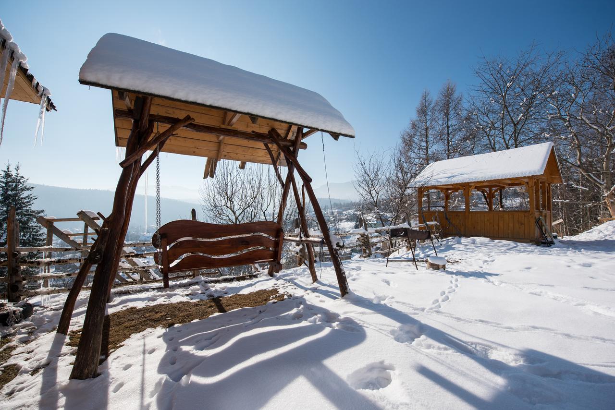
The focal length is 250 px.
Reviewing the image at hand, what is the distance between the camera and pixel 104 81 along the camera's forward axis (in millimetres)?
2227

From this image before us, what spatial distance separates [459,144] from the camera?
62.8 feet

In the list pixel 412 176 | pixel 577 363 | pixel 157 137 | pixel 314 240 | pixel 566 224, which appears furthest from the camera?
pixel 566 224

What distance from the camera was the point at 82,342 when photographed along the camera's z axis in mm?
2068

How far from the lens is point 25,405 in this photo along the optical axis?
176cm

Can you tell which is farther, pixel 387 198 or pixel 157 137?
pixel 387 198

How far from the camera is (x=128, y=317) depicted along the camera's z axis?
3459 mm

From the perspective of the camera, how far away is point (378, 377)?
182 centimetres

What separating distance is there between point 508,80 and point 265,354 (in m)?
23.5

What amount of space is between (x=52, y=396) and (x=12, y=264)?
401 centimetres

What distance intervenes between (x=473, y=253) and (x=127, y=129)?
32.1 ft

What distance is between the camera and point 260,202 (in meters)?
18.3

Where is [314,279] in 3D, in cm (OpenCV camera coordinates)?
(14, 145, 489)

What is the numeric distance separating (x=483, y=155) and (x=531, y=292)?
38.1ft

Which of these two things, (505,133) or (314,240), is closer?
(314,240)

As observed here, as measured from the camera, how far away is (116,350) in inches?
98.4

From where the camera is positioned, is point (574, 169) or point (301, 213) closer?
point (301, 213)

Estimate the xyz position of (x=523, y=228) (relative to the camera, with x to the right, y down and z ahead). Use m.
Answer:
(9.25, 1.02, 10.71)

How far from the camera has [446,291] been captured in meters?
3.89

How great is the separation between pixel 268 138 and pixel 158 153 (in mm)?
1693

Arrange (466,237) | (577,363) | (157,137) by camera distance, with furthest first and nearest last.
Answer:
(466,237) > (157,137) > (577,363)

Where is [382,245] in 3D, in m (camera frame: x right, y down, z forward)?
(4.08, 2.19, 13.69)

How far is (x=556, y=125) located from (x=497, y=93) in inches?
179
